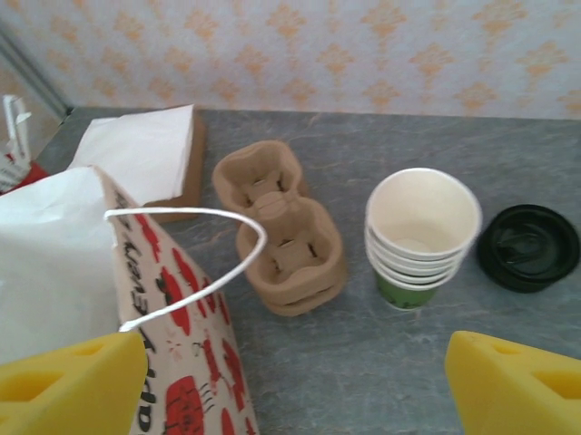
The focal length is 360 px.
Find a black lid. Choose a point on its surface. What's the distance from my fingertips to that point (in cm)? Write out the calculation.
Where the fingertips would meet: at (295, 347), depth ~ 9.3 cm
Black lid: at (529, 244), depth ~ 39.4 cm
Forward = object depth - fingertip depth = 39.4 - 9.3 = 30.1 cm
Right of the fingertips ~ 26.3 cm
Down from the fingertips ~ -0.2 cm
Straight-line distance = sqrt(forward**2 + right**2 + down**2) = sqrt(30.1**2 + 26.3**2 + (-0.2)**2) = 40.0 cm
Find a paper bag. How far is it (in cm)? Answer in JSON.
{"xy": [194, 393], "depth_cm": 24.3}
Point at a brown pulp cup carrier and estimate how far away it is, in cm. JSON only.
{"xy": [300, 272], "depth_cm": 35.7}
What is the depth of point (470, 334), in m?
0.085
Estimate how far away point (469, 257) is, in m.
0.444
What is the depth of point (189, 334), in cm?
27.3
